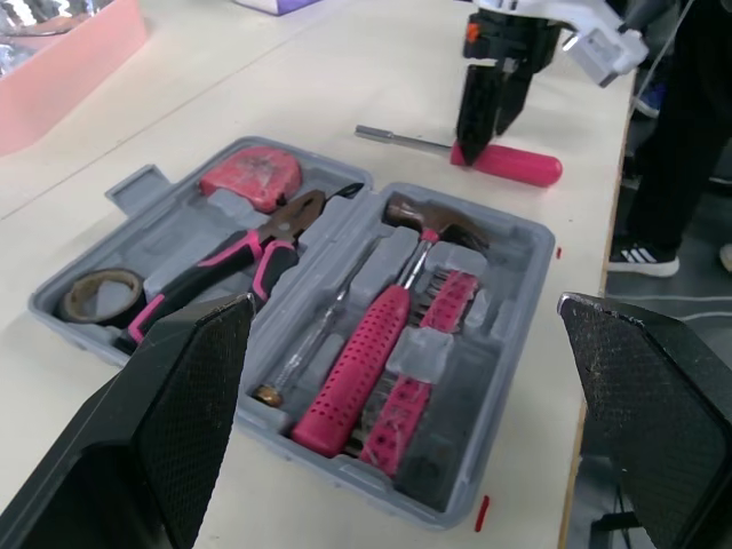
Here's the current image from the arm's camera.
i need the depth for the tool case at (174, 225)
[A] 6.7 cm [B] 29.3 cm [C] 14.0 cm
[B] 29.3 cm
The tape roll at (85, 286) — how wide is it in reality?
[A] 4.3 cm [B] 8.6 cm
[A] 4.3 cm
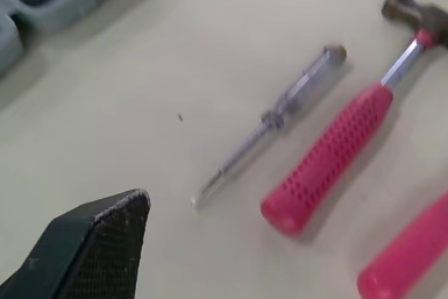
i need the depth for the screwdriver at (320, 77)
[A] 26.1 cm [B] 17.6 cm
[A] 26.1 cm
The pink handle at (292, 203) — how wide is it in reality?
[A] 2.0 cm [B] 4.3 cm
[A] 2.0 cm
